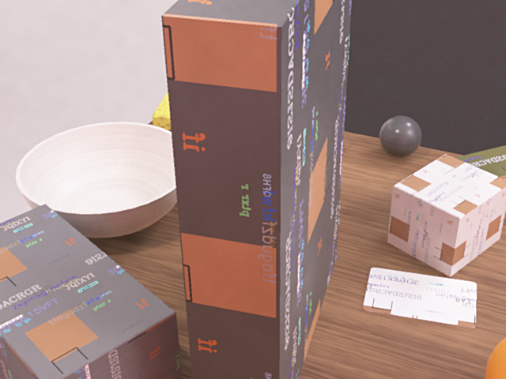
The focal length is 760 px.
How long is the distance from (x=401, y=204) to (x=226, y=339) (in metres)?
0.242

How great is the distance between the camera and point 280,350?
452mm

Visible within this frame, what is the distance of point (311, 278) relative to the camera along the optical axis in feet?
1.735

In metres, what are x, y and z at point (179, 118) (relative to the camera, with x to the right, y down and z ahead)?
(-0.037, -0.035, 0.381)

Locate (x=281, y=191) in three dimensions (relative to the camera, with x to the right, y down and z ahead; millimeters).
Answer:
(15, 1, 391)

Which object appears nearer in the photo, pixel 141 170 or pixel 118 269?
pixel 118 269

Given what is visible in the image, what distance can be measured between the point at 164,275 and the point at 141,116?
211.1 centimetres

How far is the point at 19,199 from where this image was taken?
227.0 centimetres

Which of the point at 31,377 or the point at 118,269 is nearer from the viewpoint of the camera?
the point at 31,377

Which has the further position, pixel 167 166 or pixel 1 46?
pixel 1 46

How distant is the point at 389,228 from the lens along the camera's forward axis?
2.171 feet

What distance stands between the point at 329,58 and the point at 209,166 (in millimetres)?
127

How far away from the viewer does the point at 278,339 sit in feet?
1.461

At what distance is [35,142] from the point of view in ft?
8.377

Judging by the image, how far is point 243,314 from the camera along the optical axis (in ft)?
1.452

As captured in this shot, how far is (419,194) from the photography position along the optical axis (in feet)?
2.052

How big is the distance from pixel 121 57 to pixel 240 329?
2807mm
